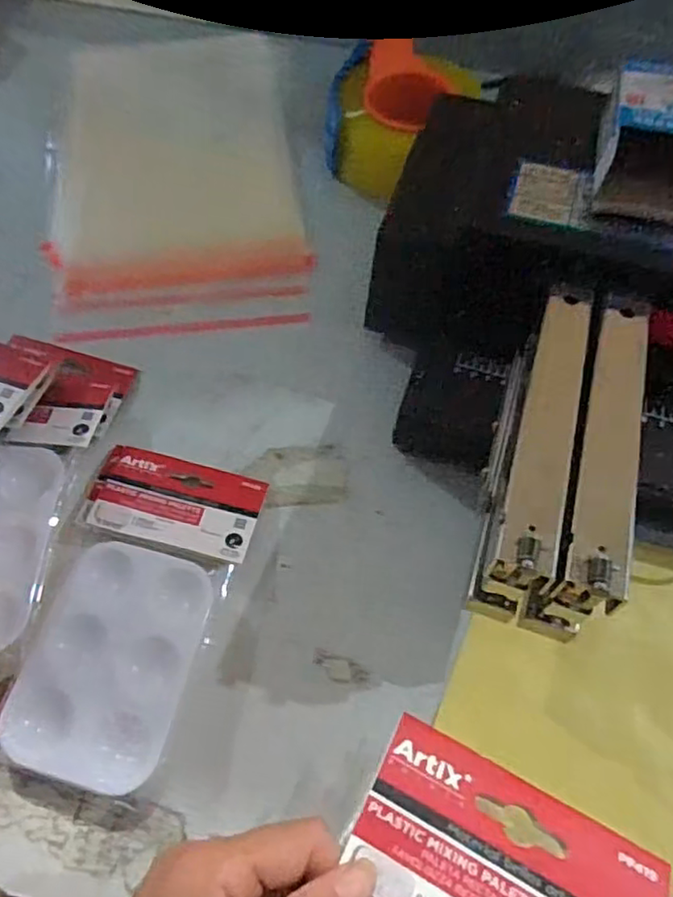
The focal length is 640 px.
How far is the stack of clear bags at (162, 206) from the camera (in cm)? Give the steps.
Endpoints: (177, 41), (177, 334)
Actual size ≈ 26.8 cm
Size in the image = 334 - 41 = 293 px
Depth = focal length × actual size / size in the image = 640 × 26.8 / 293 = 58.5 cm
